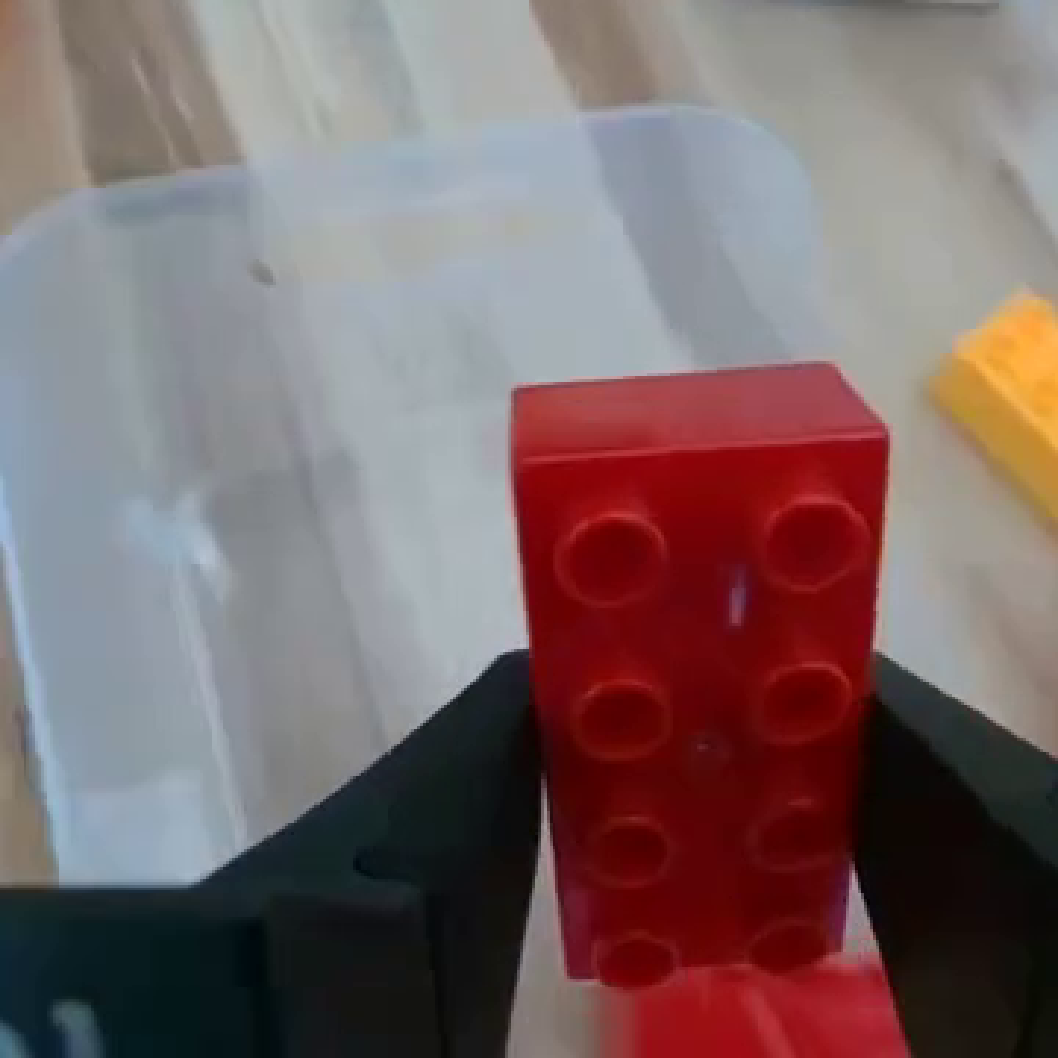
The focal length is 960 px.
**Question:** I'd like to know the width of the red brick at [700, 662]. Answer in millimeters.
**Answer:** 31

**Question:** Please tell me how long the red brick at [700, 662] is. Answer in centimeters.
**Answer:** 6.0

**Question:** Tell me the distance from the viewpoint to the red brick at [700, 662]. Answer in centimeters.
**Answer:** 8.7

